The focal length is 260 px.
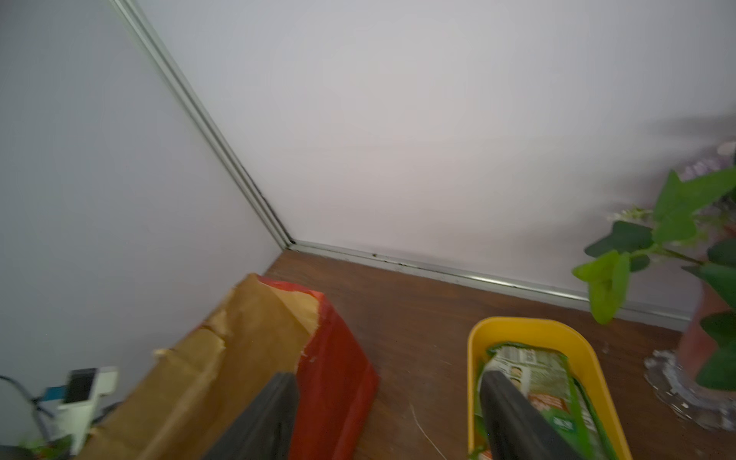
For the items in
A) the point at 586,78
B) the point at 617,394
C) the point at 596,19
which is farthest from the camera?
the point at 617,394

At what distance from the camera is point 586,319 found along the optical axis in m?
0.44

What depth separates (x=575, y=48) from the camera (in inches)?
10.23

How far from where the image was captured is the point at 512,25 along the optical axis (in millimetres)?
269

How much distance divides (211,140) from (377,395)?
635 mm

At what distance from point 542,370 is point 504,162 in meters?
0.29

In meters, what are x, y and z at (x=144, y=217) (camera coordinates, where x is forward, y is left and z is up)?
(0.545, 0.490, 0.026)

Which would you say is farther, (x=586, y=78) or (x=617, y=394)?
(x=617, y=394)

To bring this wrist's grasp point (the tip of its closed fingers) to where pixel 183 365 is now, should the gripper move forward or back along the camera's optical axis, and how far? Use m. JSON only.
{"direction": "forward", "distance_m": 0.196}

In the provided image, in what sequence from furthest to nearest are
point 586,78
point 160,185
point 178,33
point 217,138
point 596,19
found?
1. point 217,138
2. point 160,185
3. point 178,33
4. point 586,78
5. point 596,19

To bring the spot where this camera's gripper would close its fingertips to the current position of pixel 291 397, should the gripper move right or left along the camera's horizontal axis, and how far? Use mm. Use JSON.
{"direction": "left", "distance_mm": 31}

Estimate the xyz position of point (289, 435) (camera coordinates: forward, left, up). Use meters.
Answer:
(0.090, 0.030, -0.067)

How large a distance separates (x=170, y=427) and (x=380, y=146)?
1.436ft

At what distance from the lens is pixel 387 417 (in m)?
0.41

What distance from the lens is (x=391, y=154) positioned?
0.44m

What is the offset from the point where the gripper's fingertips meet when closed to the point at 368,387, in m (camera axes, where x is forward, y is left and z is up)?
(0.310, 0.011, -0.180)

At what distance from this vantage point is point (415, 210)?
505mm

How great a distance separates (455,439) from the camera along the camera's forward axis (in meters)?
0.37

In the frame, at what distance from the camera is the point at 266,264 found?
81.4cm

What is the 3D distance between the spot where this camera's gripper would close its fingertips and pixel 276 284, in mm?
278

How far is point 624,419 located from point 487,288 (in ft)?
0.81

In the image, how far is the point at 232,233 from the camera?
709mm

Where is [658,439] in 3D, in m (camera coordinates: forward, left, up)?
(0.319, -0.352, -0.244)

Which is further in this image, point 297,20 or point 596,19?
point 297,20

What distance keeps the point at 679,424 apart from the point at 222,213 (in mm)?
905

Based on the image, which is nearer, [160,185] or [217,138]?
[160,185]

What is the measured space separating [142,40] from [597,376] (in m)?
0.91
